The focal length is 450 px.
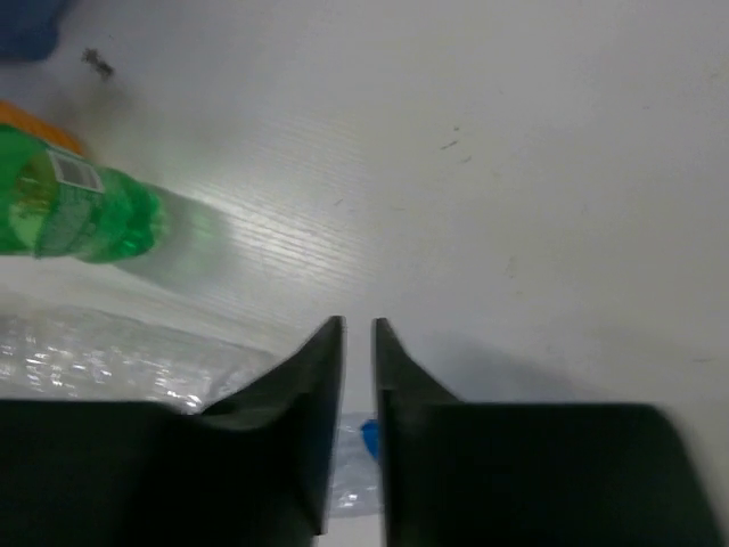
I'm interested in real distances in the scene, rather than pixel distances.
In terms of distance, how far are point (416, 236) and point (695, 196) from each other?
6.63 inches

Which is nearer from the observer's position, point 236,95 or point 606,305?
point 606,305

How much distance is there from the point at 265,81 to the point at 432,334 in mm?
202

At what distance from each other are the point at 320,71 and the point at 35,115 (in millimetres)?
213

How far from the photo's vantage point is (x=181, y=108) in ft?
1.013

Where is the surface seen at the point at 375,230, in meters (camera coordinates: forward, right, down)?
(0.287, 0.000, -0.025)

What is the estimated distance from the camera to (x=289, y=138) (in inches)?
11.72

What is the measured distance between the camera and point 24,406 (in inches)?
1.37

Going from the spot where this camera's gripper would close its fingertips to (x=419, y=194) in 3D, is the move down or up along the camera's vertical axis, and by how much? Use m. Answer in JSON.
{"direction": "up", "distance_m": 0.067}

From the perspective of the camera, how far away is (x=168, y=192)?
30.6cm

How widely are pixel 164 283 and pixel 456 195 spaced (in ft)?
0.665

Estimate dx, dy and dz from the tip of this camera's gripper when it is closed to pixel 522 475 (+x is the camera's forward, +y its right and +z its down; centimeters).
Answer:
(-11.3, 1.8, -0.2)

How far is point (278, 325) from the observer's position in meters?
0.290

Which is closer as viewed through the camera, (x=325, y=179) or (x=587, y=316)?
(x=587, y=316)

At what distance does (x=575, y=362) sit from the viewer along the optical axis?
26.7 cm

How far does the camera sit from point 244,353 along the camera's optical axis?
29.2 cm

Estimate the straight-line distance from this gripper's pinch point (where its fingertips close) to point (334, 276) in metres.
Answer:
0.141

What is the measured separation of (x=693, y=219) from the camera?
0.264 meters

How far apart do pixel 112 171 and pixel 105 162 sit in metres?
0.060

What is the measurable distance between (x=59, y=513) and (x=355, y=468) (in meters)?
0.264

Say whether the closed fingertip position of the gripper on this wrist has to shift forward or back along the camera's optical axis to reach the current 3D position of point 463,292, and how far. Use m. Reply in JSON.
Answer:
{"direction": "forward", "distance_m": 0.129}

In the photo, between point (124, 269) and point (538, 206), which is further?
point (124, 269)

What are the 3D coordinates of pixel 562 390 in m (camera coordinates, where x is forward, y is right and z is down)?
(0.267, 0.112, 0.072)

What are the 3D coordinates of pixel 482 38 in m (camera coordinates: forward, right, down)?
(0.286, 0.070, -0.150)

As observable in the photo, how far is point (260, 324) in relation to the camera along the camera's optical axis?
0.292 m
